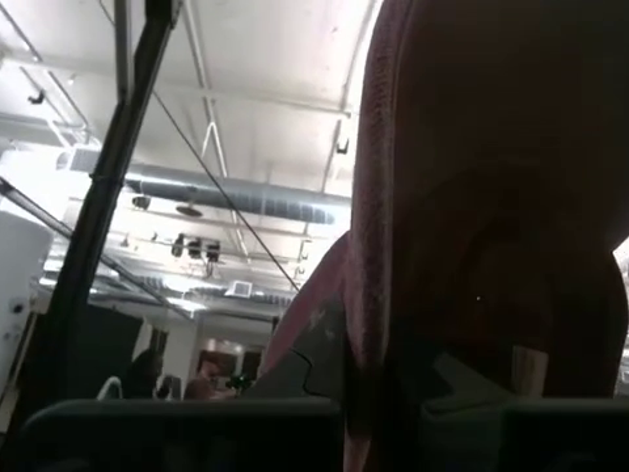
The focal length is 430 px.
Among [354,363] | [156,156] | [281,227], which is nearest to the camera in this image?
[354,363]

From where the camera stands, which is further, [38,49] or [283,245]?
[283,245]

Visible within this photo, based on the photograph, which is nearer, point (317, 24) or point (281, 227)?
point (317, 24)

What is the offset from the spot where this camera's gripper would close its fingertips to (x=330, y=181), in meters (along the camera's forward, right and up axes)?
(3.900, 0.143, 0.530)

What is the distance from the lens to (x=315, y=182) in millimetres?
4033

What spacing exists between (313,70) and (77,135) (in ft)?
6.97

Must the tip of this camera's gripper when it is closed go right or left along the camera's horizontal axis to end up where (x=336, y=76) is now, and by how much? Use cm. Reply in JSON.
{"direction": "right", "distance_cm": 14.2}

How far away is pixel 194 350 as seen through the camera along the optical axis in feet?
14.33

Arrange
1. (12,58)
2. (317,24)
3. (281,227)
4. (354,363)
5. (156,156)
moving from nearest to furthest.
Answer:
(354,363) < (317,24) < (12,58) < (156,156) < (281,227)

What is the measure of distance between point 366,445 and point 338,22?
9.518ft

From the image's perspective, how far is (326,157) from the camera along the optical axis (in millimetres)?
3722

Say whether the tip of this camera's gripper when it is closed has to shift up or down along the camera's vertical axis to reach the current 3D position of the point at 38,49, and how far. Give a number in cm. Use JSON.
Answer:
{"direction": "up", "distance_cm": 132.2}

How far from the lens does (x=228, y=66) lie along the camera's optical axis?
119.08 inches

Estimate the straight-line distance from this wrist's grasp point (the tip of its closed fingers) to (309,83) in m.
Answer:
3.19

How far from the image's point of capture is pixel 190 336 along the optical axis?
4.44 metres

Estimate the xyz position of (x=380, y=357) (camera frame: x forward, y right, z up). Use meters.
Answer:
(0.076, 0.012, -0.022)

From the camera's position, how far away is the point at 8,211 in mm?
3576

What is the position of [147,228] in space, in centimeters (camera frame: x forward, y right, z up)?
(464.7, -184.0, 7.9)

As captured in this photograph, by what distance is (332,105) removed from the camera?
324.3cm

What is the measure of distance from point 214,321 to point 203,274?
1.817 feet

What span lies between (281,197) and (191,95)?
3.848ft

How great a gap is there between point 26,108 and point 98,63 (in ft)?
2.97

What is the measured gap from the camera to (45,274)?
379.5 cm

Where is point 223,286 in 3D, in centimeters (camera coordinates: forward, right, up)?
(468.8, -100.8, -55.9)

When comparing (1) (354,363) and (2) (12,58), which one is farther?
(2) (12,58)

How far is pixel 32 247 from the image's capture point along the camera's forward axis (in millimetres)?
3719

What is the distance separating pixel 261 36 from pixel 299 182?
1530mm
